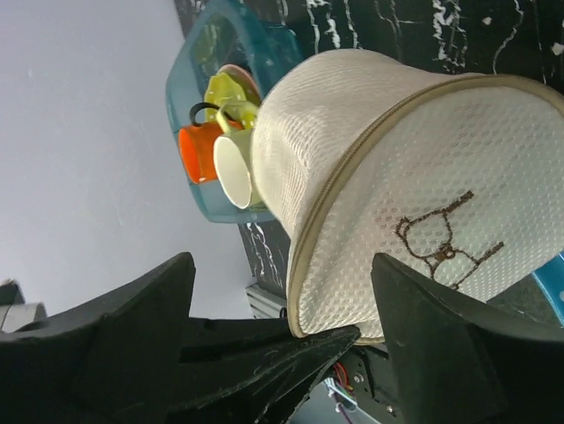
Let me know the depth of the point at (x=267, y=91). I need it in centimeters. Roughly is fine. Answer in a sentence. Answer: The estimated depth of the point at (x=267, y=91) from the camera is 34 centimeters.
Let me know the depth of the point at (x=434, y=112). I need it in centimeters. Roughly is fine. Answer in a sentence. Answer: The estimated depth of the point at (x=434, y=112) from the camera is 15 centimeters.
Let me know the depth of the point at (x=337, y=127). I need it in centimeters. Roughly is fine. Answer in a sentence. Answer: The estimated depth of the point at (x=337, y=127) from the camera is 17 centimeters.
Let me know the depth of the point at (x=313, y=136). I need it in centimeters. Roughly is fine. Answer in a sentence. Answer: The estimated depth of the point at (x=313, y=136) from the camera is 17 centimeters.
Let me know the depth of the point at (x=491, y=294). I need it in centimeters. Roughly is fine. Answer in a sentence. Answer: The estimated depth of the point at (x=491, y=294) from the camera is 19 centimeters.
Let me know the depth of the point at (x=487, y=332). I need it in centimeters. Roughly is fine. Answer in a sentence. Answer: The estimated depth of the point at (x=487, y=332) from the camera is 7 centimeters.
